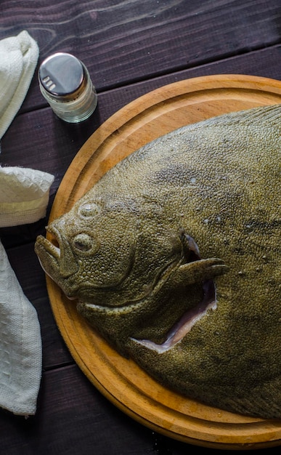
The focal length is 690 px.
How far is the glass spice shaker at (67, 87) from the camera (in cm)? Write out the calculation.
Endpoints: (53, 54), (81, 122)
Actual size ≈ 7.3 cm
Size in the image = √((81 - 53)² + (122 - 54)²) = 74 px
Distance = focal length · actual size / size in the image = 690 · 7.3 / 74 = 68.1 cm
